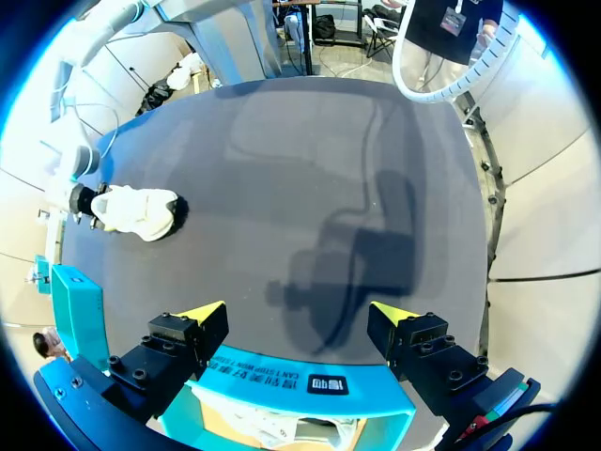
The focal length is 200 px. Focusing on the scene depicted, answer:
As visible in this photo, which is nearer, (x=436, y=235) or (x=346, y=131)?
(x=436, y=235)

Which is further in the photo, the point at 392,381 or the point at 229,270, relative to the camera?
the point at 229,270

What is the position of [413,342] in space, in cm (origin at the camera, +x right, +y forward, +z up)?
(4.9, 6.5, -4.8)

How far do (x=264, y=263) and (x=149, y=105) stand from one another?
261.7cm

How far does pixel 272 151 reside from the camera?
1.217 feet

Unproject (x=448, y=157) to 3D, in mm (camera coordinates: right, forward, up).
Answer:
(336, 330, 163)

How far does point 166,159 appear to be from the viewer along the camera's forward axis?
0.409 metres

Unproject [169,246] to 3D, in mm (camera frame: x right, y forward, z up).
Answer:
(-275, 358, -35)

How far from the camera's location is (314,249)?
32.5cm

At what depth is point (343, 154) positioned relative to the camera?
353 millimetres

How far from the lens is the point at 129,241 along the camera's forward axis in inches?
14.87

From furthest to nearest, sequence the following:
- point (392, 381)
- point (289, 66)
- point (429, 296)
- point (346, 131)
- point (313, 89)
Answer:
point (289, 66) → point (313, 89) → point (346, 131) → point (429, 296) → point (392, 381)

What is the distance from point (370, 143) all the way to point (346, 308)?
31.4cm

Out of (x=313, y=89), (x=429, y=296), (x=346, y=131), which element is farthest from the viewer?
(x=313, y=89)

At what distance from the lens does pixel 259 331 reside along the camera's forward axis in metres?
0.306

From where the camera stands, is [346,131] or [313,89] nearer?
[346,131]

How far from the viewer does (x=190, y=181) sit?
0.382m

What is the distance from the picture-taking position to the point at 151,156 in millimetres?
422

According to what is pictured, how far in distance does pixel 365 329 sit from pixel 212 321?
283 millimetres

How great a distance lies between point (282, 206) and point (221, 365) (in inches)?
11.20

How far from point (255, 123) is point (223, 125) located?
0.084 meters

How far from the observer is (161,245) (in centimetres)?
36.0

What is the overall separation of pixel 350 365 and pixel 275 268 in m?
0.217
